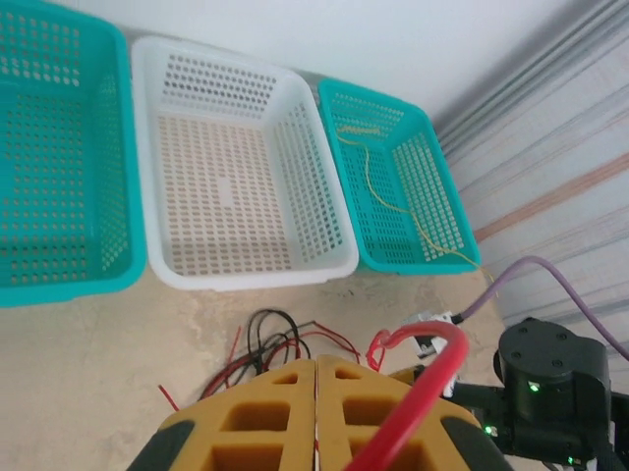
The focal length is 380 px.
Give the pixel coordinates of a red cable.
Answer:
(423, 393)

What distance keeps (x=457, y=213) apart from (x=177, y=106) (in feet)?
1.651

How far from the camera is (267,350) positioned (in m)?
0.505

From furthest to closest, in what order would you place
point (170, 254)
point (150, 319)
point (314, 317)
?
point (314, 317), point (170, 254), point (150, 319)

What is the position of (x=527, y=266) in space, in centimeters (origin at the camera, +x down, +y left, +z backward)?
(7.1, -46.0, -80.7)

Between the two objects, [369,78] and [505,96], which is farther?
[505,96]

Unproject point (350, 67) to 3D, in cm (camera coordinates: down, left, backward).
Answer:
(-32.0, -7.7, -73.6)

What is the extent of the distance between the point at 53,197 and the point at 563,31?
3.007ft

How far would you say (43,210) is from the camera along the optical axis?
43.7 cm

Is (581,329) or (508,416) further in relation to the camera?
(581,329)

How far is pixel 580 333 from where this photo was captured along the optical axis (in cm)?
72.6

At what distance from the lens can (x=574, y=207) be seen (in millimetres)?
733

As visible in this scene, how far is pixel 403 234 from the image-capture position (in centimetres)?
73.3

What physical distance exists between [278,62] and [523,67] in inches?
20.34

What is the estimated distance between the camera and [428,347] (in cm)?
36.8

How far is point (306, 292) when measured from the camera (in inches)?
22.66

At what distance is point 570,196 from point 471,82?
34.0cm

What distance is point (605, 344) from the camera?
0.685 metres
